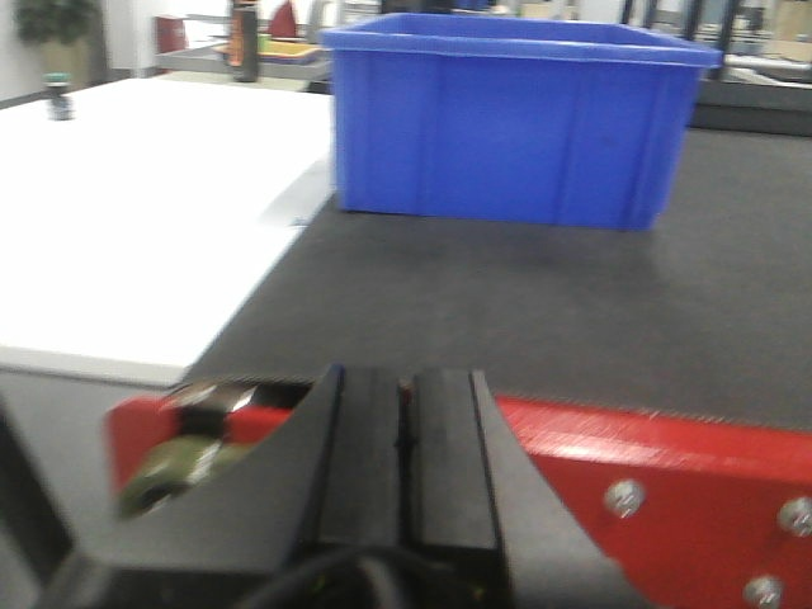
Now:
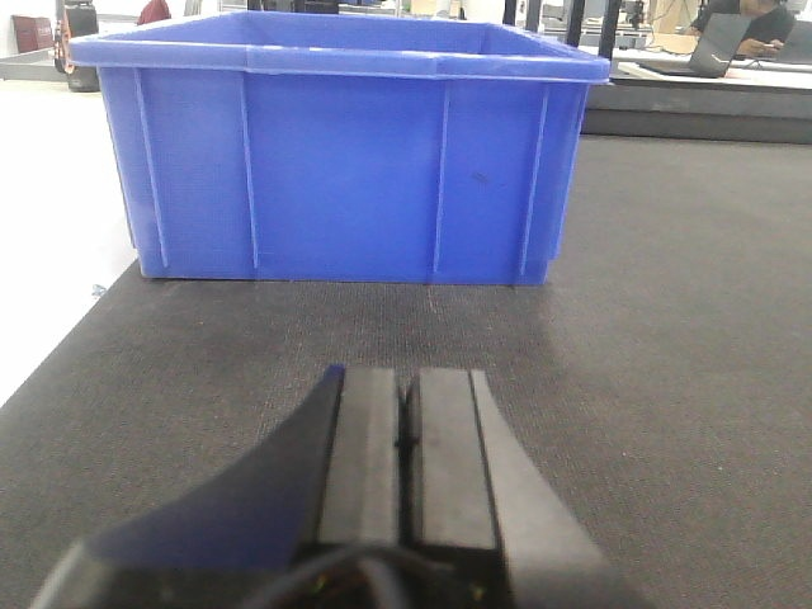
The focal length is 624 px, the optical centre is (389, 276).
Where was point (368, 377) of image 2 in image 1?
moved
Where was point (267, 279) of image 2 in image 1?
[432, 216]
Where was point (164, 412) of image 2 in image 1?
[382, 280]
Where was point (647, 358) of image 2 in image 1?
[733, 280]
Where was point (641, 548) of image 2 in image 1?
[714, 371]
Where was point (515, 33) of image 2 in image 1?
[637, 31]
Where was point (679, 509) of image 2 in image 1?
[745, 356]
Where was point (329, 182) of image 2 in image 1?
[487, 140]
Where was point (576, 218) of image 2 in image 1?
[681, 190]
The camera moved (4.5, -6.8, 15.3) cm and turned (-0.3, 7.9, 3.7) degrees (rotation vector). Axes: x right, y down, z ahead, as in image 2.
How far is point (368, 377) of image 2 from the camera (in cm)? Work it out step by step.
Same point in image 1: it moved, so can't triangulate
Estimated depth ≈ 11.2 cm
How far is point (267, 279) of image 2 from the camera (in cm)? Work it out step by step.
Same point in image 1: (432, 216)
Lens distortion: small
With the camera's turn undone = (432, 216) rotated by (0.3, -7.9, -3.7) degrees = (342, 213)
Shift in x = 342 - 267 = 75 px
Pixels from centre = 342 - 389 = -47 px
Depth = (focal length · move right - pixels from centre · move ahead) / shift = (624 · 4.5 - (-47) · 15.3) / 75 = (2808 - (-719.1)) / 75 = 3527.1 / 75 = 47.0 cm
